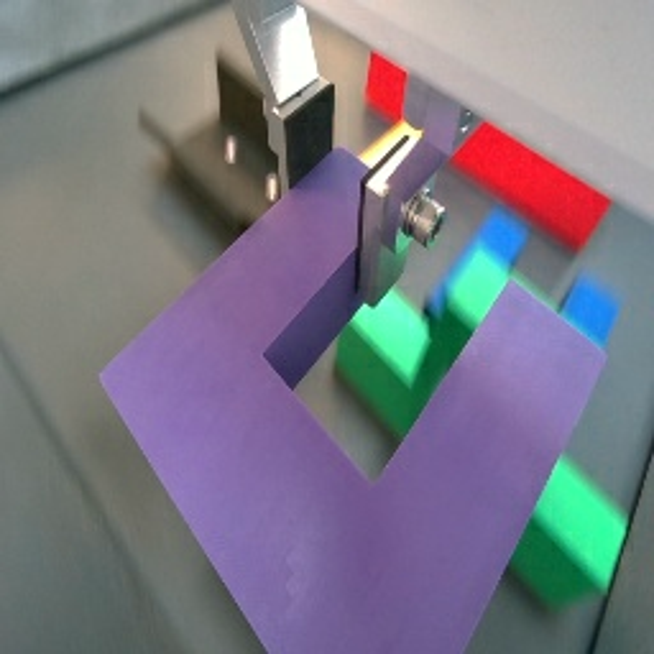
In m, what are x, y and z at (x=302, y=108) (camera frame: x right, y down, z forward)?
(-0.006, -0.056, 0.135)

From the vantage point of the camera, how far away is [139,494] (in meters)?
0.221

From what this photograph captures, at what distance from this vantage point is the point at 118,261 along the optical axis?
0.293 meters

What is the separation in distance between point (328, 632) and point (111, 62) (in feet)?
1.524

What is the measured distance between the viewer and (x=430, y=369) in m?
0.200

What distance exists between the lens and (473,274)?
0.584 feet

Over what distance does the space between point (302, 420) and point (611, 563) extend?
16.6 centimetres

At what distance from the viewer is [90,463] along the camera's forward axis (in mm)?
226

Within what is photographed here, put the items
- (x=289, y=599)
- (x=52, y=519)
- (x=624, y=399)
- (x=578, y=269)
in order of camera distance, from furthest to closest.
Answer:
(x=578, y=269) → (x=624, y=399) → (x=52, y=519) → (x=289, y=599)

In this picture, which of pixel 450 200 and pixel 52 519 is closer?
pixel 52 519

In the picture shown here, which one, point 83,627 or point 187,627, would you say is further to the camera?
point 187,627

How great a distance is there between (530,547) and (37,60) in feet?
1.629

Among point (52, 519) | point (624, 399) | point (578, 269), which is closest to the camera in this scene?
point (52, 519)

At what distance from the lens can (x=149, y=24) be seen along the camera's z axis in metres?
0.433

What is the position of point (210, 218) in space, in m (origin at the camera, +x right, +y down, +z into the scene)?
(-0.088, -0.065, 0.321)

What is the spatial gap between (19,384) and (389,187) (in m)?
0.247

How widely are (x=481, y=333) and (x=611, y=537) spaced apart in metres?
0.130

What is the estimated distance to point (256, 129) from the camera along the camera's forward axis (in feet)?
1.131

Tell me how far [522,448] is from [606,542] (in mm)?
122

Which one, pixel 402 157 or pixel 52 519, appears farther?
pixel 52 519

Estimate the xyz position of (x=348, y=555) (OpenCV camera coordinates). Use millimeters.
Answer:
(7, 41, 96)

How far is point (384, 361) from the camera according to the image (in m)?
0.225

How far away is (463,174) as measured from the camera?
373 millimetres
